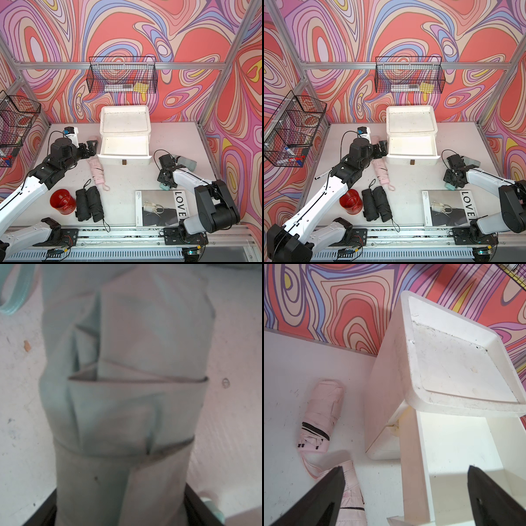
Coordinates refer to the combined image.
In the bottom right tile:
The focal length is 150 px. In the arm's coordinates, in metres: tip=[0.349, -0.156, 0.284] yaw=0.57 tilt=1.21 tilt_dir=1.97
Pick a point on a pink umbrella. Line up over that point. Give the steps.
Pink umbrella: pixel (321, 413)
Going straight down, the gripper lands at: (349, 506)
Gap right in the image ≈ -0.096 m
Gap up in the image ≈ 0.149 m
Image right, in the arm's axes = (cos(yaw), sin(yaw)) = (cos(0.57), sin(0.57)) = (0.842, 0.540)
Image up, in the arm's axes = (-sin(yaw), cos(yaw)) = (-0.540, 0.842)
Move = gap right × image right + gap up × image up = -0.096 × (0.842, 0.540) + 0.149 × (-0.540, 0.842) = (-0.161, 0.074) m
New position = tip + move = (0.349, -0.156) + (-0.161, 0.074) = (0.188, -0.082) m
Distance to move = √((-0.161)² + 0.074²) = 0.177 m
Lined up already (within 0.02 m)? 0.177 ≥ 0.02, so no
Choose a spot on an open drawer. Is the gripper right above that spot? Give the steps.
Open drawer: pixel (413, 445)
Going straight down, the gripper lands at: (349, 506)
Gap right in the image ≈ 0.036 m
Gap up in the image ≈ 0.046 m
Image right, in the arm's axes = (cos(yaw), sin(yaw)) = (cos(0.57), sin(0.57)) = (0.842, 0.540)
Image up, in the arm's axes = (-sin(yaw), cos(yaw)) = (-0.540, 0.842)
Move = gap right × image right + gap up × image up = 0.036 × (0.842, 0.540) + 0.046 × (-0.540, 0.842) = (0.005, 0.058) m
New position = tip + move = (0.349, -0.156) + (0.005, 0.058) = (0.354, -0.098) m
Distance to move = √(0.005² + 0.058²) = 0.058 m
Lined up (within 0.02 m)? 0.058 ≥ 0.02, so no
